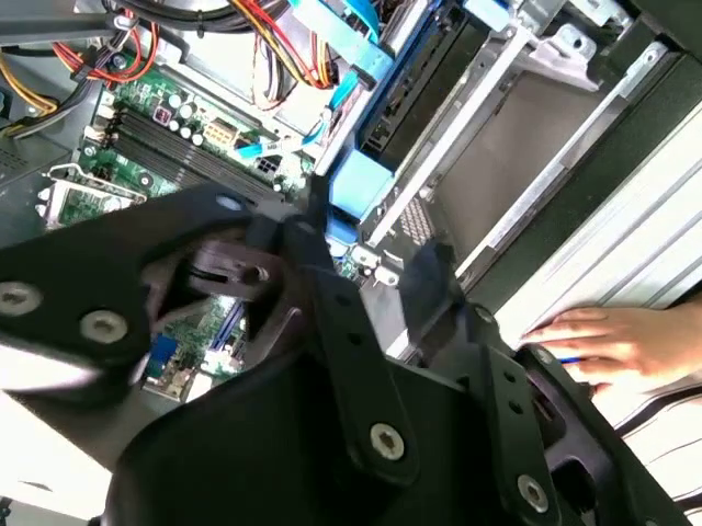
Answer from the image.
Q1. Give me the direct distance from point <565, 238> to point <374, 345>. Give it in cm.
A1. roughly 13.5 cm

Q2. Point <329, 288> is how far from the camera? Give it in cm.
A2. roughly 9.1 cm

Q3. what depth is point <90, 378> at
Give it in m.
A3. roughly 0.059 m

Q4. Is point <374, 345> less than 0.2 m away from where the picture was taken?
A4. yes

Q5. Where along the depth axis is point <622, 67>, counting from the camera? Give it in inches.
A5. roughly 6.1 in

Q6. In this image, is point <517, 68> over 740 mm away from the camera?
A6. no

